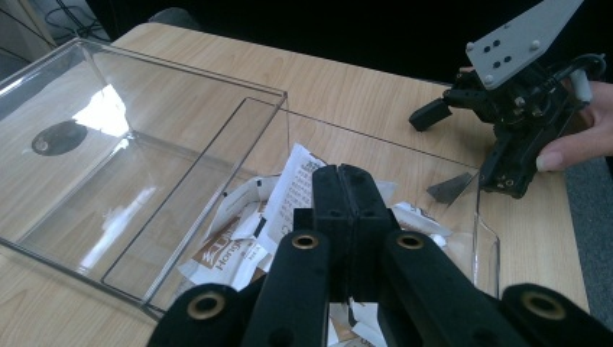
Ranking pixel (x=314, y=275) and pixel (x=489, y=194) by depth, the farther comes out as pixel (x=489, y=194).
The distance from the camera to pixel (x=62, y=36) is 146.7 centimeters.
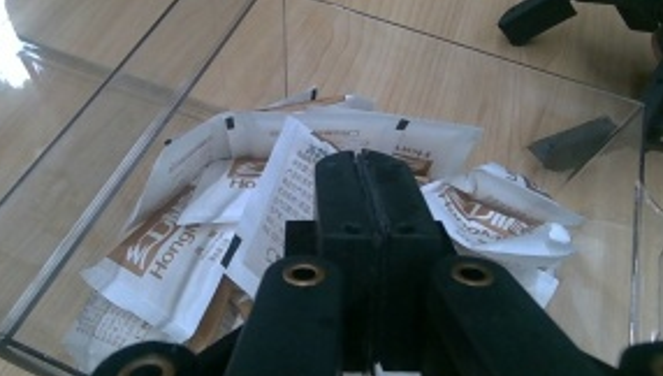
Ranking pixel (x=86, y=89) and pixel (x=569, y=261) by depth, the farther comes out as pixel (x=86, y=89).
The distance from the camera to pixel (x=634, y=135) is 16.6 centimeters.
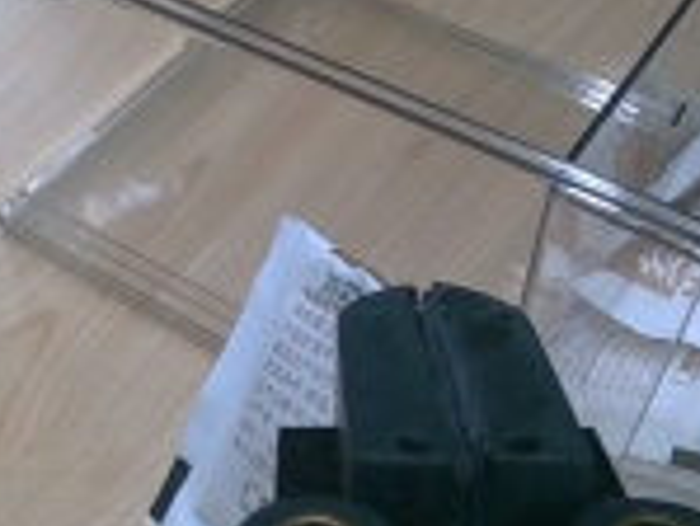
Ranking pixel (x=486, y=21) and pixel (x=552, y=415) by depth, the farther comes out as pixel (x=486, y=21).
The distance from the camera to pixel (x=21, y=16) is 21.6 centimeters.
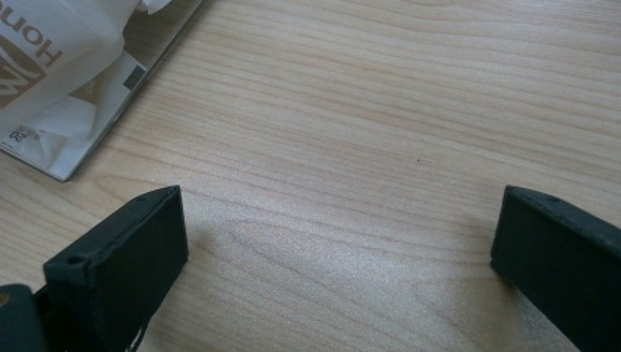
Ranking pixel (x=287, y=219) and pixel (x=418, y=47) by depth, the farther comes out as pixel (x=418, y=47).
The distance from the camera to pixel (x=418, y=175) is 10.7 centimeters.
